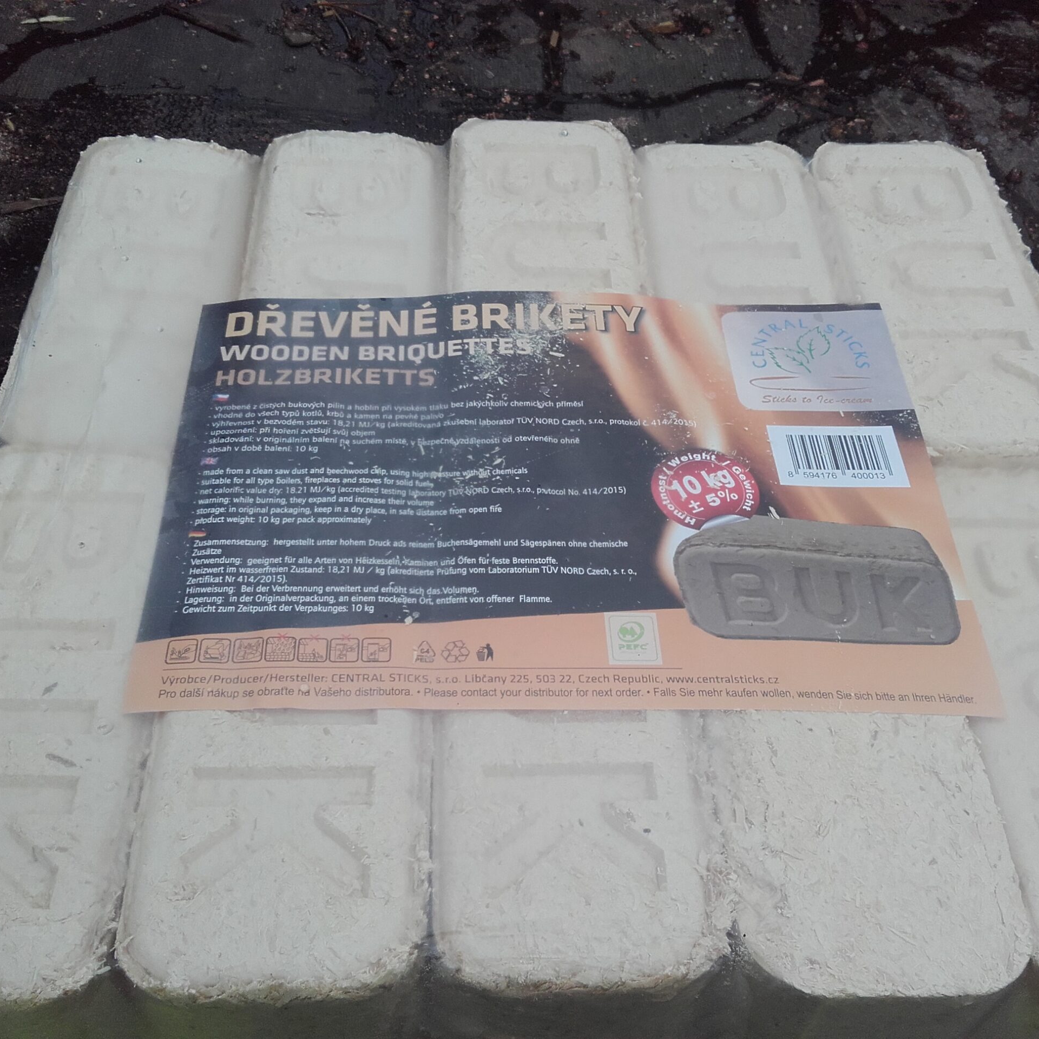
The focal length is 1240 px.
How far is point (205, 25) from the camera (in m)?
0.649
